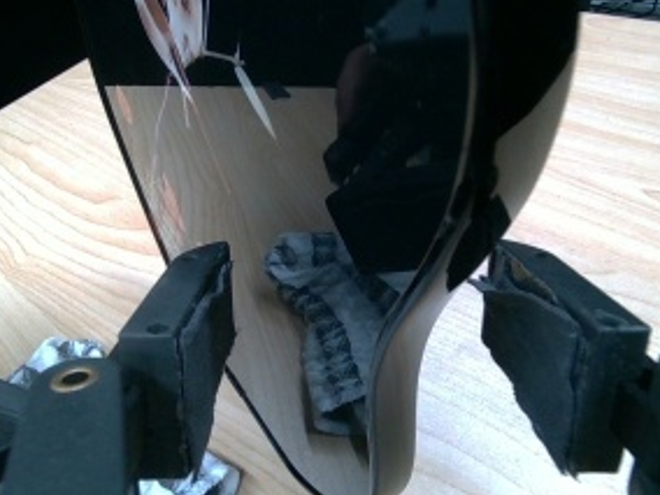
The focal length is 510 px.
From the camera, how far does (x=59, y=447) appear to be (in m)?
0.054

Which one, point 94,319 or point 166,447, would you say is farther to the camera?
point 94,319

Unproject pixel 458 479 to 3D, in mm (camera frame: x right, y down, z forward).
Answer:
(48, 87, 191)

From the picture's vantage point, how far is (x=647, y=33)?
1.206 feet

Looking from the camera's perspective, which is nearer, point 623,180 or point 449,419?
point 449,419

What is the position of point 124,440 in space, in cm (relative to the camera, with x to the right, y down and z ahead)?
(-2.3, 2.2, 5.6)

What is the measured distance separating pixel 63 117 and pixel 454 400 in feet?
1.297

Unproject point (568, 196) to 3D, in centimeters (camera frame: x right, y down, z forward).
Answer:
(12.9, -2.8, 27.5)

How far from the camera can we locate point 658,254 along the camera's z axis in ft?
0.795

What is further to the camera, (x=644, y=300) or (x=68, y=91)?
(x=68, y=91)

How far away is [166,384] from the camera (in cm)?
6.9

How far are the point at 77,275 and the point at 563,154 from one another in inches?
11.62

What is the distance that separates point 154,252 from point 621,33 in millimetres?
365

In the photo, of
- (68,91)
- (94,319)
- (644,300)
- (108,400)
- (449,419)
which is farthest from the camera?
(68,91)

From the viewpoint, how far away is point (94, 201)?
341 mm

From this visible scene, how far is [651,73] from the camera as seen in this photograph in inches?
13.20

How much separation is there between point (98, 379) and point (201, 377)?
1.8 centimetres

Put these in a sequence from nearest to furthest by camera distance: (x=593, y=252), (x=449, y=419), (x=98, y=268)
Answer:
(x=449, y=419), (x=593, y=252), (x=98, y=268)

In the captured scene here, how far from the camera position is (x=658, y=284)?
23.2cm

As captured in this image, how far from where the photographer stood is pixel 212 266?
91mm

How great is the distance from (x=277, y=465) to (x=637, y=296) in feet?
0.573

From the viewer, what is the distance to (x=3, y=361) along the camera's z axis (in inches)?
10.33
